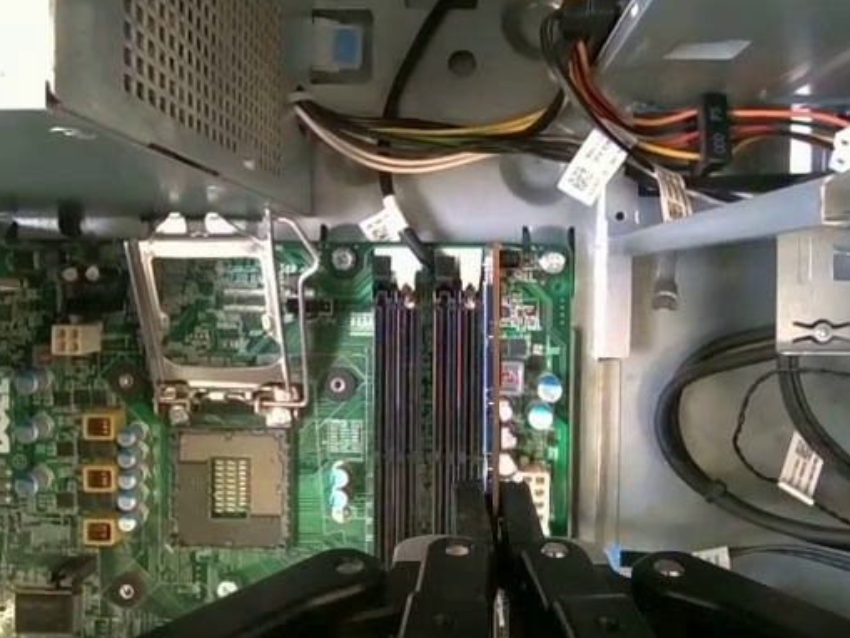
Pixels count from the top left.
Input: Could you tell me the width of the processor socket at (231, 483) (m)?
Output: 0.040 metres.
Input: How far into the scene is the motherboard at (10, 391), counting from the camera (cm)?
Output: 23.3 centimetres.
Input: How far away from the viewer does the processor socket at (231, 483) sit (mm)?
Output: 231 millimetres.
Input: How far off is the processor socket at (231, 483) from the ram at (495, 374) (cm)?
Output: 10.1 centimetres.
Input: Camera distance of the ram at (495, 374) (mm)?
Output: 221 millimetres.
